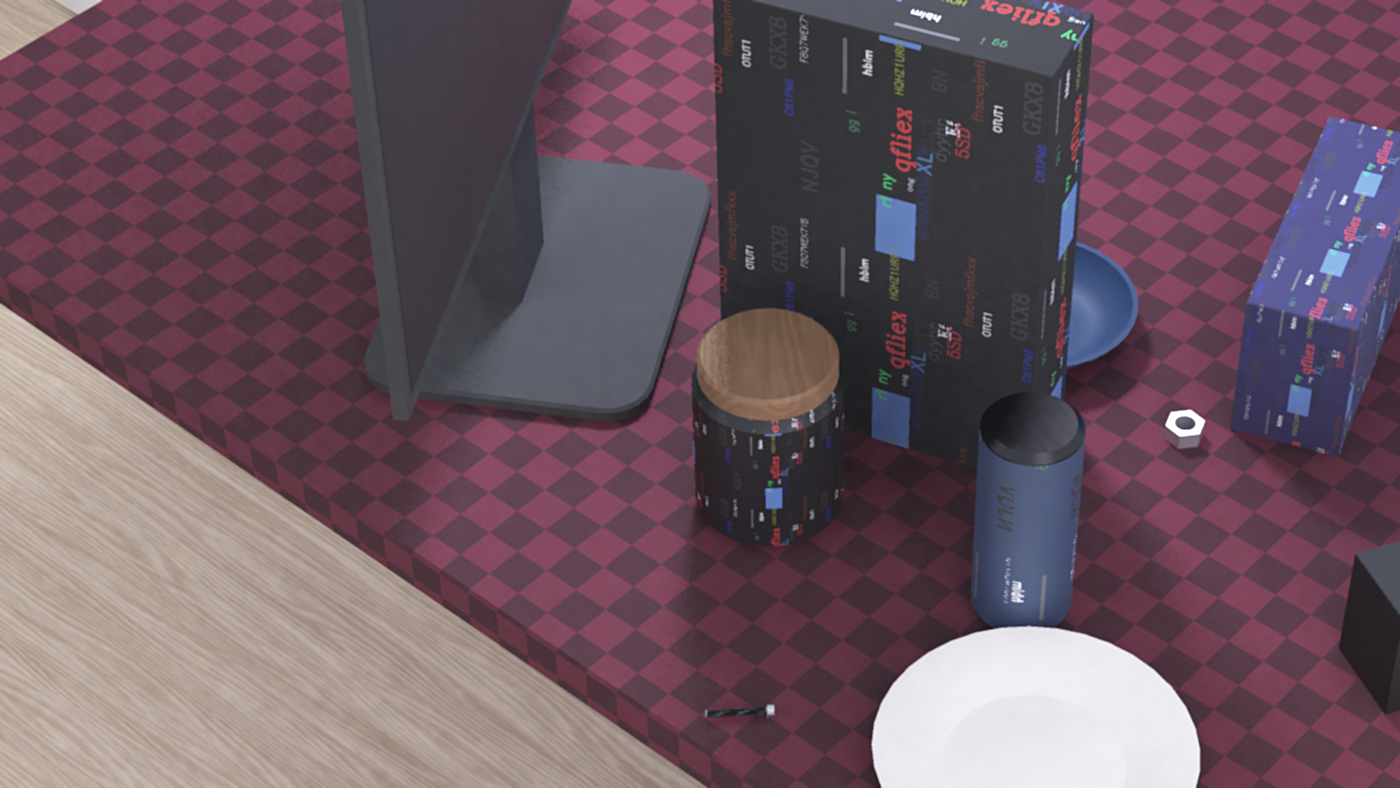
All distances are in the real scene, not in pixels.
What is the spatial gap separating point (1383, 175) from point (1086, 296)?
0.185 metres

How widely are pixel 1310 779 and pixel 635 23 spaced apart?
73.6 centimetres

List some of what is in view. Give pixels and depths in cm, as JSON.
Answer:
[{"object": "box", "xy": [907, 195], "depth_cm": 161.0}]

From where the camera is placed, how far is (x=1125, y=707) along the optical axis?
1.578 meters

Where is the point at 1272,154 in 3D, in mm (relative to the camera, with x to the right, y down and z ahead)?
(355, -148, 1917)

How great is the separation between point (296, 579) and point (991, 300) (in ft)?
4.274

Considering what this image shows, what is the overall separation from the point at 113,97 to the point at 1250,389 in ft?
2.488

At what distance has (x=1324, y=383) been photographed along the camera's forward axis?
1689 mm

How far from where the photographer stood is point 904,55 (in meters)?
1.550

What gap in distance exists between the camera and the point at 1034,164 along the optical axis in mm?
1559

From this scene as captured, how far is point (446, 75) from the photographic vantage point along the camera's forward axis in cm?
154.3

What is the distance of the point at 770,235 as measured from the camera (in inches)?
65.83

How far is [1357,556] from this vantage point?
156.6cm

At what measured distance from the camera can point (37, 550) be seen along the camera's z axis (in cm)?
284.1

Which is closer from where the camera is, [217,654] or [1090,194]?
[1090,194]

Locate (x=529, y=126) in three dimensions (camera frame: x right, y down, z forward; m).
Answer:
(-0.098, -0.154, 1.782)

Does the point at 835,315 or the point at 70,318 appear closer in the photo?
the point at 835,315

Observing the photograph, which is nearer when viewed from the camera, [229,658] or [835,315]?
[835,315]
